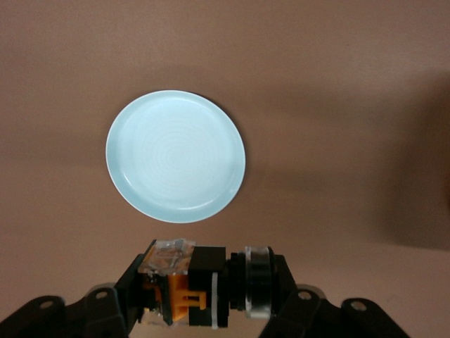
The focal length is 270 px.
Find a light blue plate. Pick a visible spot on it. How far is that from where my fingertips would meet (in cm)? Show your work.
Where the fingertips would meet: pixel (210, 275), depth ≈ 16.4 cm
Light blue plate: pixel (176, 154), depth ≈ 37.4 cm
Forward = object depth - fingertip depth = 37.4 - 16.4 = 21.0 cm
Right of the fingertips ≈ -6.0 cm
Down from the fingertips ≈ -8.6 cm
Total distance = √(forward² + right² + down²) = √(21.0² + (-6.0)² + (-8.6)²) = 23.5 cm
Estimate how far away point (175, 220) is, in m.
0.397
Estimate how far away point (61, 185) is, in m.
0.398
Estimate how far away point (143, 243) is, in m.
0.433
